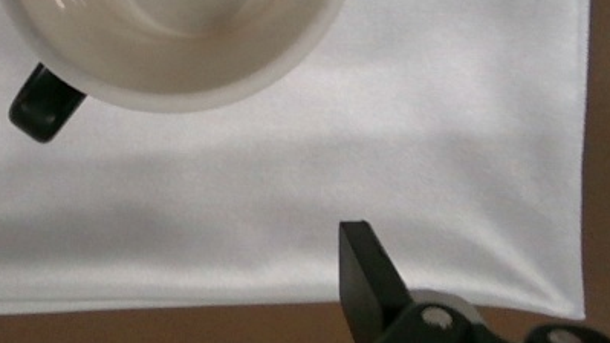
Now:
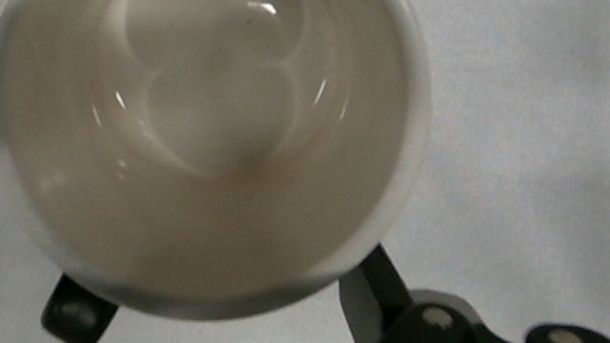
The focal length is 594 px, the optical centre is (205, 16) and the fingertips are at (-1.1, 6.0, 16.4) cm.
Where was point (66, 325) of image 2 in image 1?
[30, 120]
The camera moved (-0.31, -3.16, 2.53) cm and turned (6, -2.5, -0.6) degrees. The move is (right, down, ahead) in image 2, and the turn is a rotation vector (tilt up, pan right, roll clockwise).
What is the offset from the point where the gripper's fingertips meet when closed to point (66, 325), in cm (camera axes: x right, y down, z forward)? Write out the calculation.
In image 1: (30, 120)
Lens distortion: small
With the camera's turn undone = (30, 120) rotated by (-6, 2.5, 0.6) degrees = (53, 182)
Shift in y = 182 - 325 = -143 px
Pixels from centre = 182 - 16 = 166 px
Depth = (focal length * move down - pixels from centre * move ahead) / shift = (594 * (-3.16) - 166 * 2.53) / (-143) = (-1877.04 - 419.98) / (-143) = -2297.02 / (-143) = 16.1 cm
Right of the camera = (x - centre x) * depth / focal length = (66 - 205) * 16.1 / 594 = -3.8 cm
Down from the camera = (y - centre y) * depth / focal length = (325 - 16) * 16.1 / 594 = 8.4 cm
From the fingertips = (right, down, depth) - fingertips = (-3.8, 8.4, 16.1) - (-1.1, 6.0, 16.4) = (-2.7, 2.4, -0.3) cm
Is that point where the fingertips would close? no
